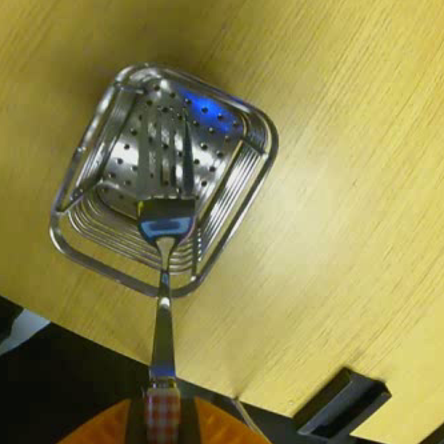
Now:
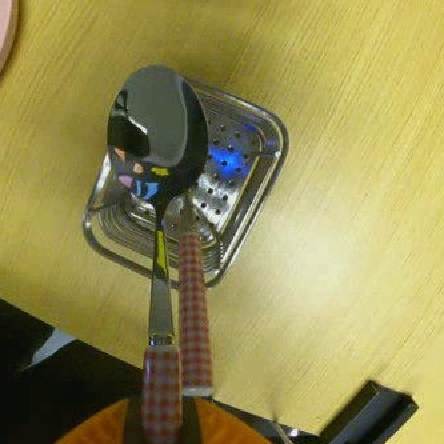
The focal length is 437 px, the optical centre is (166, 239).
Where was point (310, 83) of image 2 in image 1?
[302, 63]
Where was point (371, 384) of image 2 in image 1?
[345, 371]
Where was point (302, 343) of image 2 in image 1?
[277, 330]
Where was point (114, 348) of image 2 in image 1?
[86, 330]
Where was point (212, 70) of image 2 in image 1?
[195, 43]
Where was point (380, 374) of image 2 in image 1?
[355, 361]
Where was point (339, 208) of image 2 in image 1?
[323, 197]
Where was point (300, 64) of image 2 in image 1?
[293, 42]
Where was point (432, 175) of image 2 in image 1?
[423, 166]
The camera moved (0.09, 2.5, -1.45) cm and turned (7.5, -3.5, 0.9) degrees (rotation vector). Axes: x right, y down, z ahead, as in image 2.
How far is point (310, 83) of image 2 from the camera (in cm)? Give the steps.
Same point in image 1: (302, 63)
Lens distortion: too large to triangulate
Depth by eye ≈ 25.8 cm
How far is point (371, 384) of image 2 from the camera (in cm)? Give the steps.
Same point in image 1: (345, 371)
Lens distortion: too large to triangulate
Depth by eye ≈ 28.4 cm
